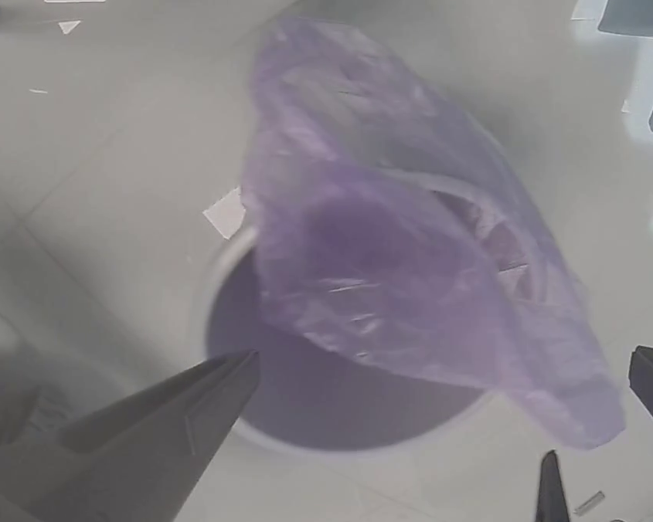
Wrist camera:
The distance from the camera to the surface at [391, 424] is 31 cm.
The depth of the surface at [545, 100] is 41 cm.
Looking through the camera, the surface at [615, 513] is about 122 cm away.
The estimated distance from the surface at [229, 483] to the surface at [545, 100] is 78 cm.
